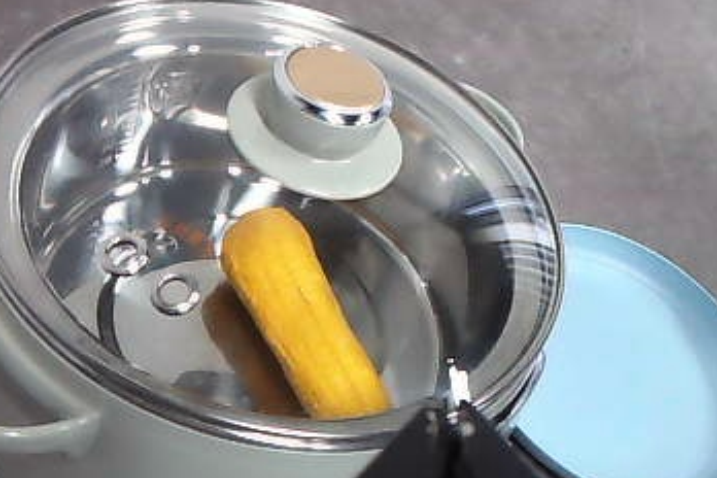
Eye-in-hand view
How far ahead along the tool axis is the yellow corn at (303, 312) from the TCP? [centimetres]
About 25.7 centimetres along the axis.
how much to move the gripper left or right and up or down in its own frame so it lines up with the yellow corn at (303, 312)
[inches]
Go 2.5 inches left and 4.0 inches down.
